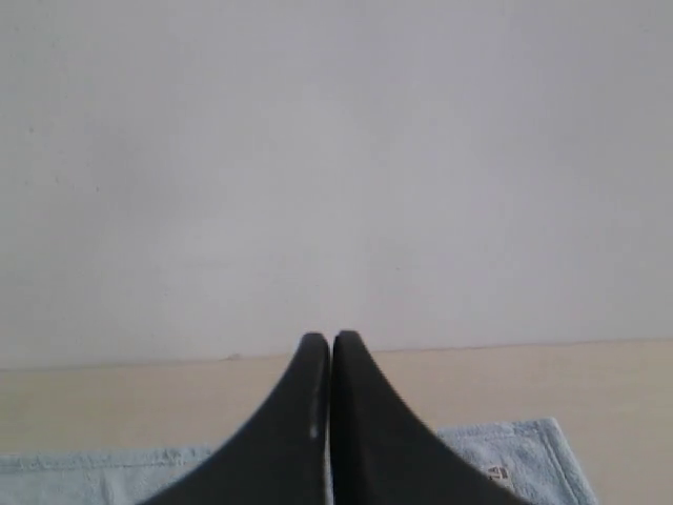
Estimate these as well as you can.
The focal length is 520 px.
Looking at the surface at (190, 63) and the surface at (44, 220), the camera sits closer to the surface at (190, 63).
The camera is separated from the surface at (416, 215) by 62.3 cm.
In camera coordinates, the surface at (150, 411) has a depth of 63.3 cm.
The surface at (365, 338) sits 69.6 cm from the camera.
